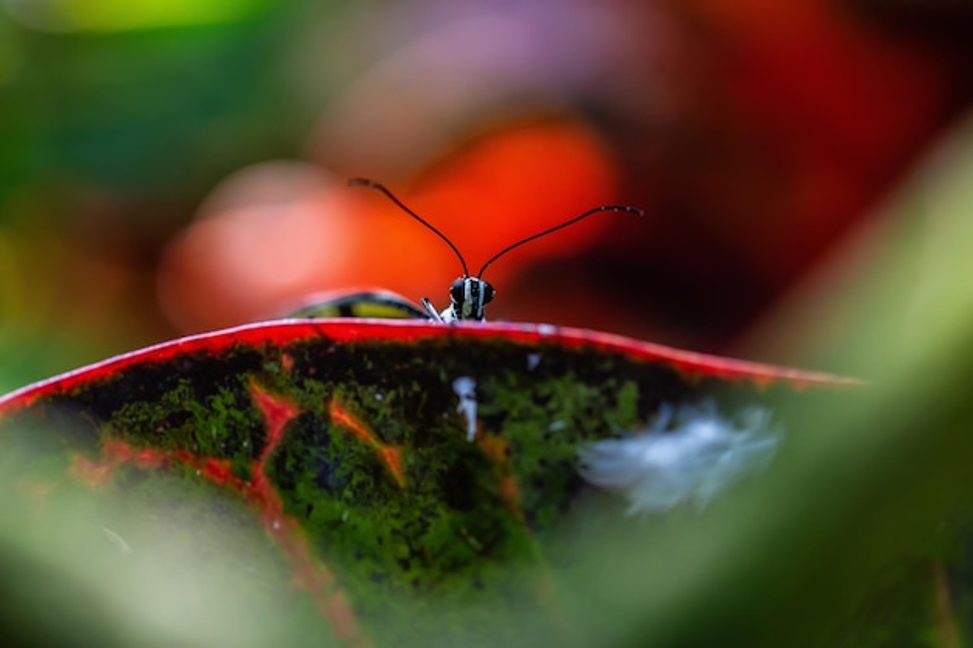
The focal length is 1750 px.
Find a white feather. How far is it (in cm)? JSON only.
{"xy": [681, 456], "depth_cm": 15.6}
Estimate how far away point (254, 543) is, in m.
0.16
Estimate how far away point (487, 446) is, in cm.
15.8
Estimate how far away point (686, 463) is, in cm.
15.5
